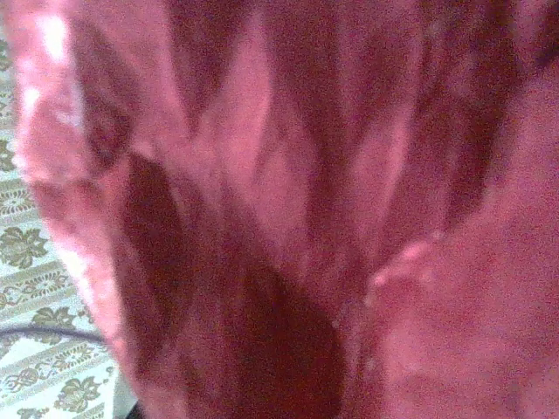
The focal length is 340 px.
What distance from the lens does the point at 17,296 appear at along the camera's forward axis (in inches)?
21.08

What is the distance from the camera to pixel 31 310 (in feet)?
1.800

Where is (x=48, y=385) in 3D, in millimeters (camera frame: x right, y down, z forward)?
(-397, 299, 572)

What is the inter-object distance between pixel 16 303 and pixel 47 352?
0.328 feet

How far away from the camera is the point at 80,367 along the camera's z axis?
23.54 inches

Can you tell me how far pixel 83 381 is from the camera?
602 mm

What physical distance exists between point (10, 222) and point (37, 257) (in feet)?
0.220

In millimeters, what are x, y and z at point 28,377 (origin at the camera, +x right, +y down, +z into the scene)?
(-418, 277, 556)

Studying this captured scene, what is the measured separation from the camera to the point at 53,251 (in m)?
0.558

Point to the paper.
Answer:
(288, 209)

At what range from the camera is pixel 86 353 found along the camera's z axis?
601 mm

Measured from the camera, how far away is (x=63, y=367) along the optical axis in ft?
1.910

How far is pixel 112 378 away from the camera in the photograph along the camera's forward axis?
0.629 m
